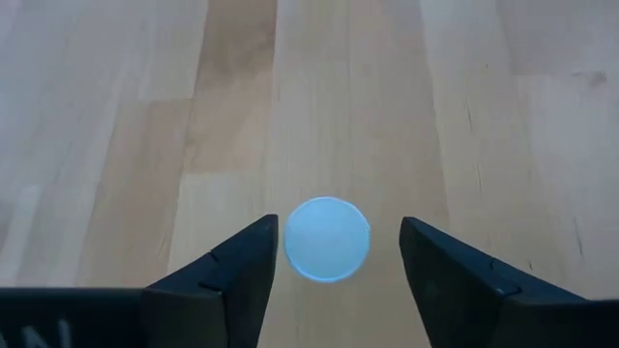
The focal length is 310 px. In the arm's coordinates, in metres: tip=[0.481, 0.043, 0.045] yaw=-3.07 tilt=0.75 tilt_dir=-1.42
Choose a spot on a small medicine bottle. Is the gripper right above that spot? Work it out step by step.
Small medicine bottle: pixel (327, 240)
Spot straight below the gripper: (341, 231)
Offset right in the image ≈ -0.004 m
Offset up in the image ≈ -0.006 m
Image right, in the arm's axes = (cos(yaw), sin(yaw)) = (cos(-3.07), sin(-3.07)) = (-0.997, -0.072)
Image up, in the arm's axes = (-sin(yaw), cos(yaw)) = (0.072, -0.997)
Move = offset right × image right + offset up × image up = -0.004 × (-0.997, -0.072) + (-0.006) × (0.072, -0.997) = (0.004, 0.006) m
New position = tip + move = (0.481, 0.043) + (0.004, 0.006) = (0.485, 0.049) m
Distance to move = √(0.004² + 0.006²) = 0.007 m
Lined up (within 0.02 m)? 0.007 < 0.02, so yes
